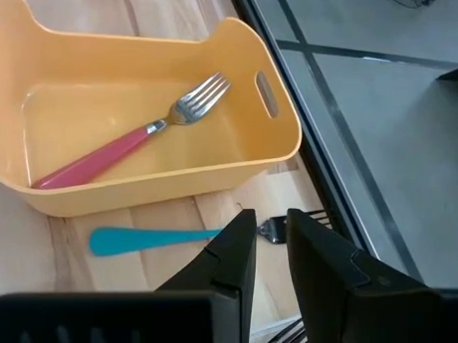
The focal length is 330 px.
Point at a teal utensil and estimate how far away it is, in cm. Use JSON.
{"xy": [113, 241], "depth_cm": 23.2}
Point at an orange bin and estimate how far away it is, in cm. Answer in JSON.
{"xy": [82, 86], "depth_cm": 27.4}
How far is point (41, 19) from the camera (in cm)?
29.3
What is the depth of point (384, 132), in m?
1.87
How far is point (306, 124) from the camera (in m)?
0.35
